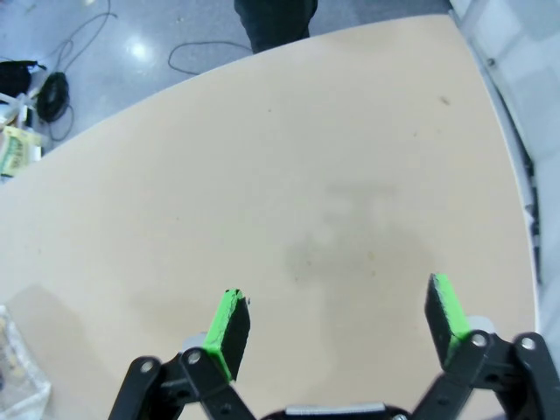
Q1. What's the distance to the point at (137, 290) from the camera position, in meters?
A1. 0.423

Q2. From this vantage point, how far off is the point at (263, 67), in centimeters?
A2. 43.5

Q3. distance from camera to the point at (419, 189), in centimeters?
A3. 42.4

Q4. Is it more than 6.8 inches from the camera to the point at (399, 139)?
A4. Yes.

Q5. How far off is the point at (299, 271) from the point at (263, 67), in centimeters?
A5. 29.9

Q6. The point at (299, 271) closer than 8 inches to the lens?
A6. No.

